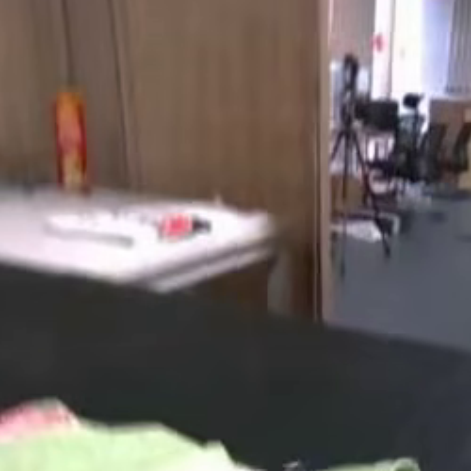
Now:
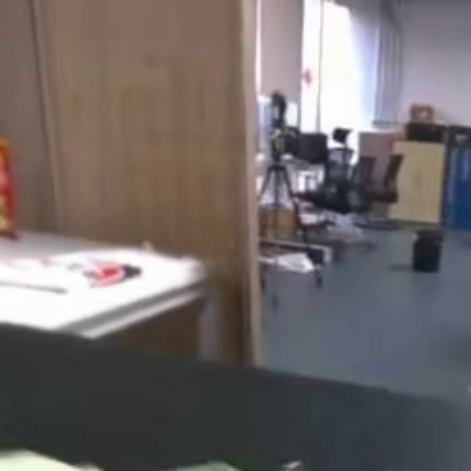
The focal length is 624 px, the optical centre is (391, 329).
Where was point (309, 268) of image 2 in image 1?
[378, 237]
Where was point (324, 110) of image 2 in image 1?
[395, 77]
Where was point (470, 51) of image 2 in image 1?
out of view
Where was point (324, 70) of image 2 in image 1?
[396, 36]
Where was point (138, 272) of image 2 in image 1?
[207, 226]
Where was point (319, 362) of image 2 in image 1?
[386, 331]
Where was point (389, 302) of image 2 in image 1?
[458, 273]
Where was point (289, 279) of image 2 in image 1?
[357, 248]
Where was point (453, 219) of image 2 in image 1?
out of view
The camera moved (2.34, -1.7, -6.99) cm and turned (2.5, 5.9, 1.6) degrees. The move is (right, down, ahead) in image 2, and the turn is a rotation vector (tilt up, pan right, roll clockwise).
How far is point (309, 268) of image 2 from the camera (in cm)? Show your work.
Same point in image 1: (378, 237)
Lens distortion: small
Corrected for the turn = (378, 237) rotated by (-2.5, -5.9, -1.6) degrees = (311, 265)
Parallax in y = 265 - 268 = -3 px, too small to triangulate
Depth by eye ≈ 507.3 cm
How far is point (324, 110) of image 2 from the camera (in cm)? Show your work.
Same point in image 1: (395, 77)
Lens distortion: small
Corrected for the turn = (395, 77) rotated by (-2.5, -5.9, -1.6) degrees = (324, 108)
Parallax in y = 108 - 110 = -2 px, too small to triangulate
Depth by eye ≈ 700.7 cm
